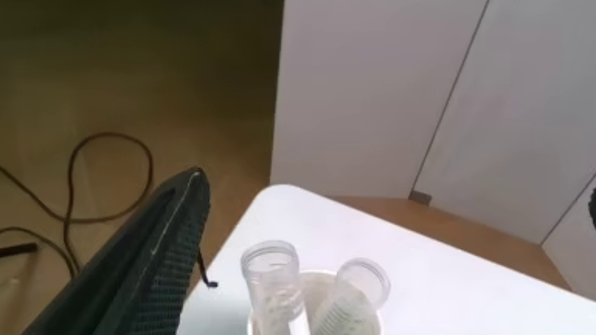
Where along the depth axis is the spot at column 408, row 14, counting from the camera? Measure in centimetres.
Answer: 101.1 cm.
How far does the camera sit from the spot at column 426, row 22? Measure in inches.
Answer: 40.2 in.
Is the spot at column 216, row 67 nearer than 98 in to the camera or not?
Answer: Yep.
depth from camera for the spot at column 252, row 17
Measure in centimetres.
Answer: 200.3 cm.
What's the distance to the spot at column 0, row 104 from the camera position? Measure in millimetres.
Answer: 1580 mm.
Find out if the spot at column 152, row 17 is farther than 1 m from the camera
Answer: Yep.
